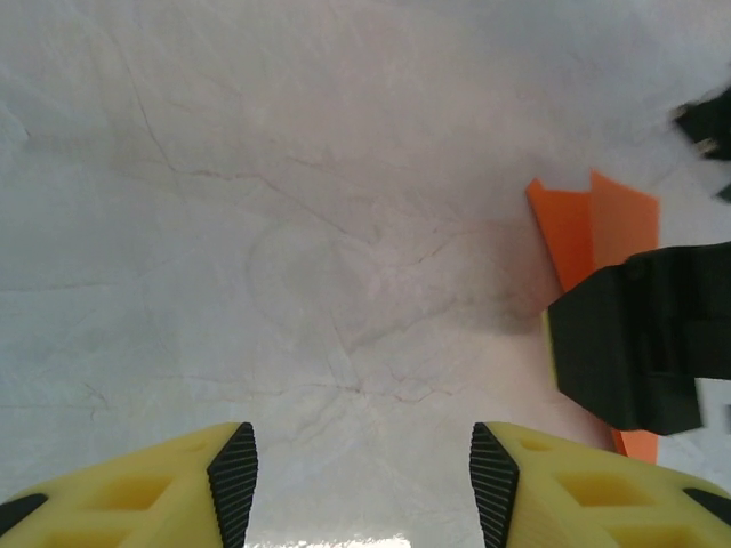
The z-distance from the camera to the point at [229, 482] is 7.7 centimeters.
The depth at the point at [603, 257] is 23.8 centimeters.
The point at [79, 361] is at a depth of 15.6 centimeters.
In this photo, of the point at [178, 91] and the point at [355, 120], the more distant one is the point at [355, 120].
